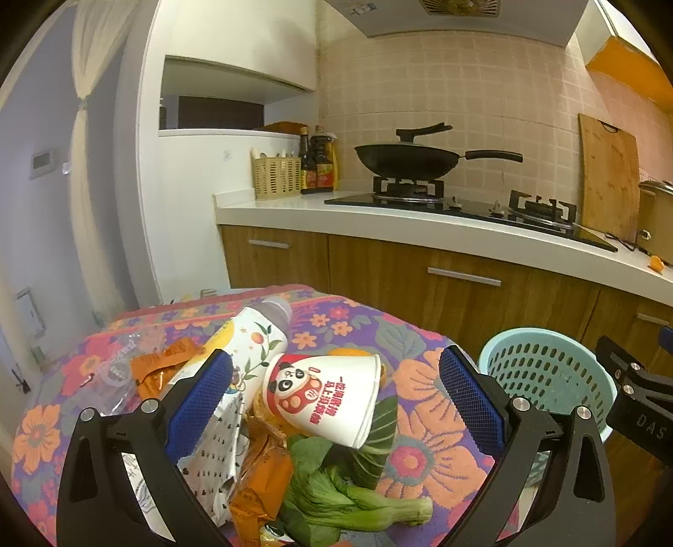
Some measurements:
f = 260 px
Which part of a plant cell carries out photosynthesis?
The chloroplast

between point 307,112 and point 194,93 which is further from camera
point 307,112

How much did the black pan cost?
Can't tell from the photo.

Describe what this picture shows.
A black two-jawed gripper reaches towards a paper cup, leafy greens and wrappers piled on a flowery tablecloth, with a kitchen counter and stove behind.

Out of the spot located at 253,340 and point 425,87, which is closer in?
spot located at 253,340

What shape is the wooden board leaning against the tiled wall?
The wooden board is roughly rectangular.

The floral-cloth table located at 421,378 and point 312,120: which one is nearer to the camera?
floral-cloth table located at 421,378

